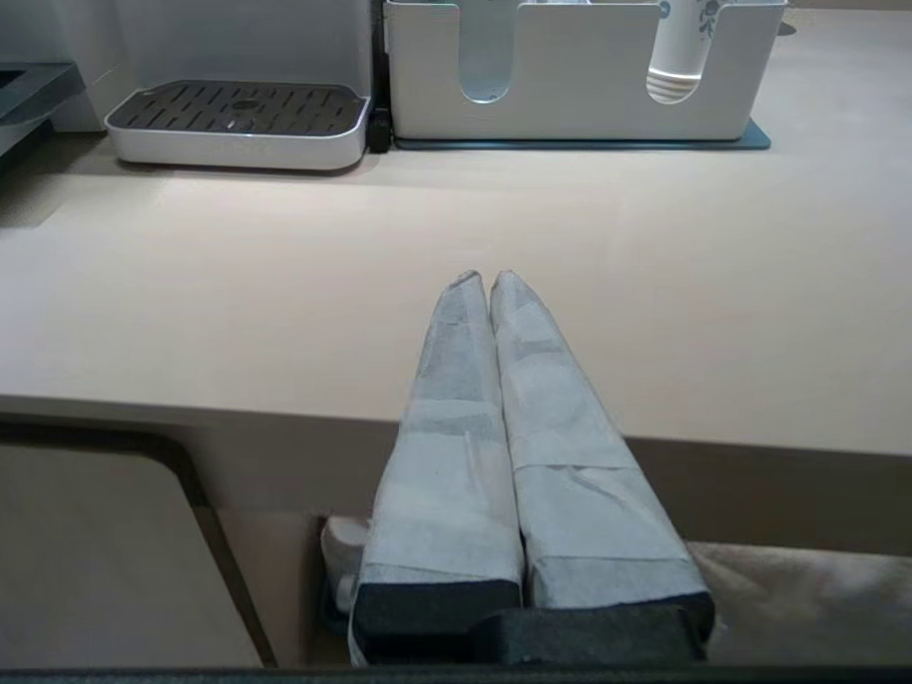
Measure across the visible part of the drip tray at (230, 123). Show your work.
Physical span: about 19.1 cm
Edges: (106, 119), (363, 128)
Span in pixels = sqrt((363 - 106)^2 + (128 - 119)^2) = 257 px
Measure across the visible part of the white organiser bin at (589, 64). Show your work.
Physical span: about 9.8 cm
Edges: (585, 5), (594, 138)
Span in pixels = sqrt((594 - 585)^2 + (138 - 5)^2) = 133 px
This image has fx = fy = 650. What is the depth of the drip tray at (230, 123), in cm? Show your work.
Depth = focal length * physical span / span in pixels = 650 * 19.1 / 257 = 48.3 cm
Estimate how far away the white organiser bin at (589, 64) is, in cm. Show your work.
Depth = focal length * physical span / span in pixels = 650 * 9.8 / 133 = 47.9 cm
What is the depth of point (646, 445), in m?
0.302
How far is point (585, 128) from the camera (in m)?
0.507
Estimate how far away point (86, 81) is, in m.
0.491
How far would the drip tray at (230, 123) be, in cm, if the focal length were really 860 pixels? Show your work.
Depth = focal length * physical span / span in pixels = 860 * 19.1 / 257 = 63.9 cm
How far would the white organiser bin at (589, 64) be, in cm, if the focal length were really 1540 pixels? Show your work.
Depth = focal length * physical span / span in pixels = 1540 * 9.8 / 133 = 113.5 cm
